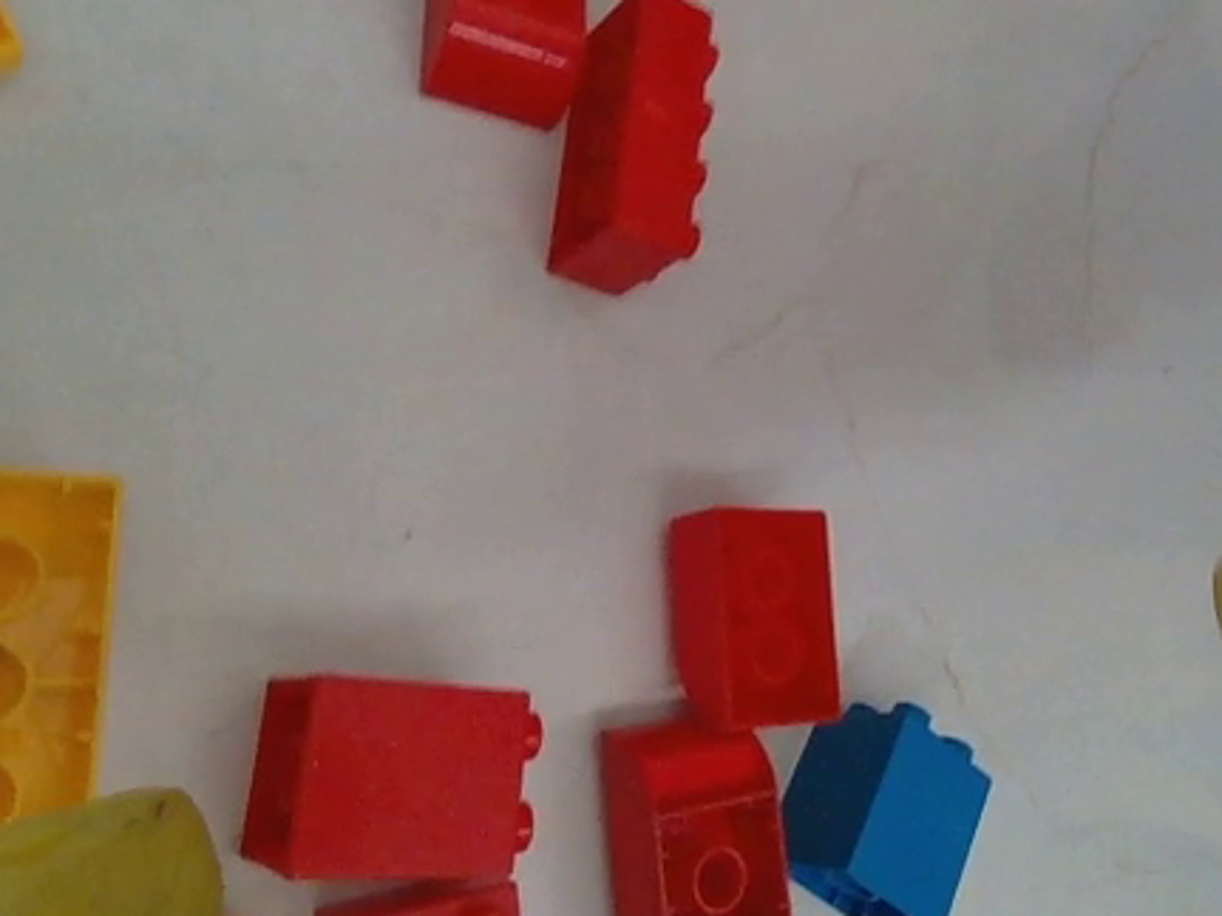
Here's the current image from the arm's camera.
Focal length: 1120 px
To put the blue brick @ (883, 801) dead centre, is aiming the camera a bit more to the right the correct fix?
yes
Gust hitting the blue brick @ (883, 801) on its centre-facing side: would it move left or right in the photo?
right
